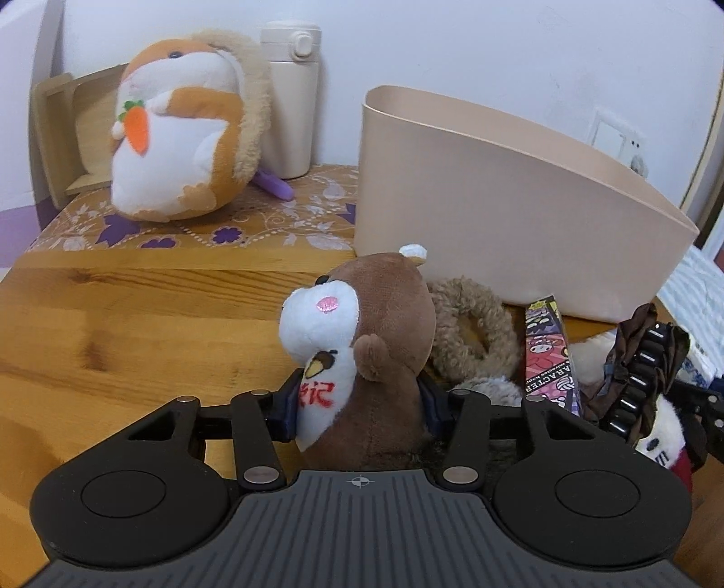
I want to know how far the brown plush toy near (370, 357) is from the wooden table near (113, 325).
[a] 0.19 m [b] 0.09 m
a

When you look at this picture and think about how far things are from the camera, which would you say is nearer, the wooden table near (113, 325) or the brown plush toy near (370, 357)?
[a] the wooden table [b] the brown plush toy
b

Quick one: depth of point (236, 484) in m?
0.06 m.

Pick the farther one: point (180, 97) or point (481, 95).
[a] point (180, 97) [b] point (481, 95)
b

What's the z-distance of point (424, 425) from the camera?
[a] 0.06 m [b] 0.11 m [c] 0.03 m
b

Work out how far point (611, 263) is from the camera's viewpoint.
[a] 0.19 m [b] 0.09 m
a

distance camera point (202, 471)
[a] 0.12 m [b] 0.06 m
b

